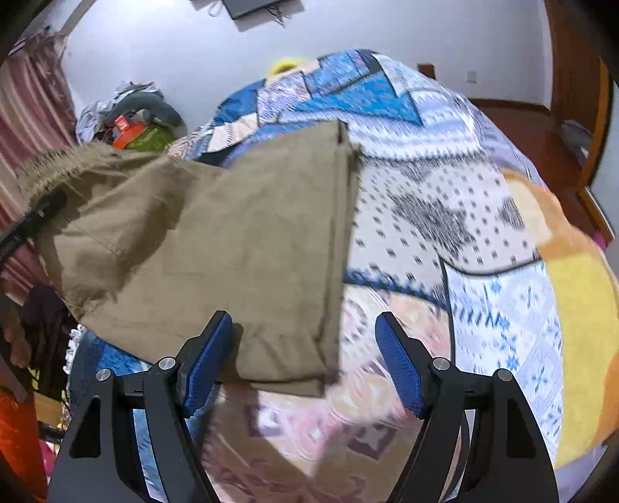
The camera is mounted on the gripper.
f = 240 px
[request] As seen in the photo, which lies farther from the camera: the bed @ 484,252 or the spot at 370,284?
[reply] the bed @ 484,252
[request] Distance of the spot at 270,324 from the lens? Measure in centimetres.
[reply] 12.1 centimetres
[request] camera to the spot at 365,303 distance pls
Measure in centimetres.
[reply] 13.5 centimetres
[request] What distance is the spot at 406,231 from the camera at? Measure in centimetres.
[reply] 19.4 centimetres
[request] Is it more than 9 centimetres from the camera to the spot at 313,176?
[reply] yep
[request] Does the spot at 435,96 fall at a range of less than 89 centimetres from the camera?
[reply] yep
